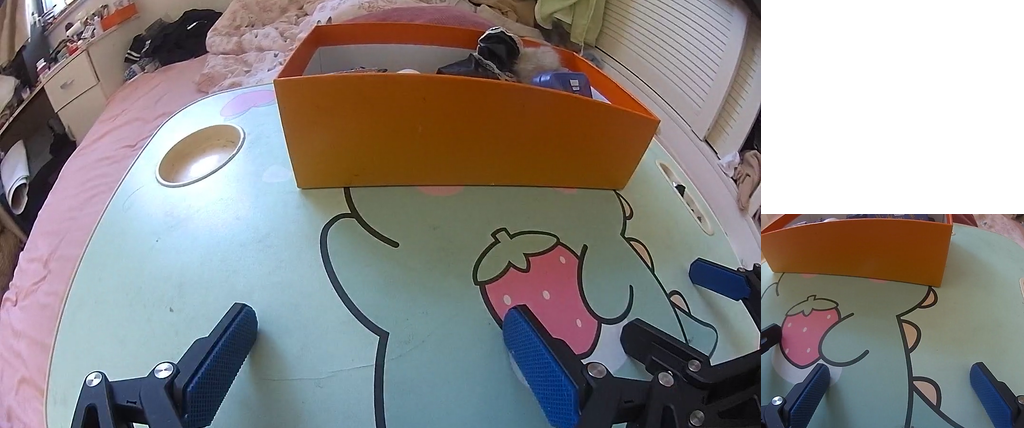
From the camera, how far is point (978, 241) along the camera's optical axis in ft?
0.709

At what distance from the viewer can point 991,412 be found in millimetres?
70

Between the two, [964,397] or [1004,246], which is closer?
[964,397]

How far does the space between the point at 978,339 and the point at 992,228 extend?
0.533 m

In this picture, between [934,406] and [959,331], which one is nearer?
[934,406]

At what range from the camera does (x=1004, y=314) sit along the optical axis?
0.451ft

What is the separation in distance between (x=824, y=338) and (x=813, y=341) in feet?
0.034

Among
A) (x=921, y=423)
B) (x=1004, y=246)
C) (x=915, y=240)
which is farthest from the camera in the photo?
(x=1004, y=246)

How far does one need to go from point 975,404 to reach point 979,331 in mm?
62

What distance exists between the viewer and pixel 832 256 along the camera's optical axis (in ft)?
0.497

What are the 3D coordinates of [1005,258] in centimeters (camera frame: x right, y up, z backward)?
(16.6, 9.3, -19.3)

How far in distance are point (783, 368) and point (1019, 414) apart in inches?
6.48

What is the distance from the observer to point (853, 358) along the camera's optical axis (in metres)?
0.122

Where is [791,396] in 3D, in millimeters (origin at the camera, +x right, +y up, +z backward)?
(-52, -39, -68)

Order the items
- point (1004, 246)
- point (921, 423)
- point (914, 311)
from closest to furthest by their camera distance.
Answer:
point (921, 423) < point (914, 311) < point (1004, 246)

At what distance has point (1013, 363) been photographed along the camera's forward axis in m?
0.109

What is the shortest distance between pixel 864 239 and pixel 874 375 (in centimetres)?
10.9

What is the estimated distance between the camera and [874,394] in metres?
0.106

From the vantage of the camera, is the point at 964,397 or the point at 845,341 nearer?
the point at 964,397

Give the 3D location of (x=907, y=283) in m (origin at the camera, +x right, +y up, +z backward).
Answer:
(0.015, 0.037, -0.163)

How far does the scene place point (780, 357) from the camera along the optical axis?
0.404ft

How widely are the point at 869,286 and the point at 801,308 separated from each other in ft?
0.245

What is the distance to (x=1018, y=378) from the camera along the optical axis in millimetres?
101
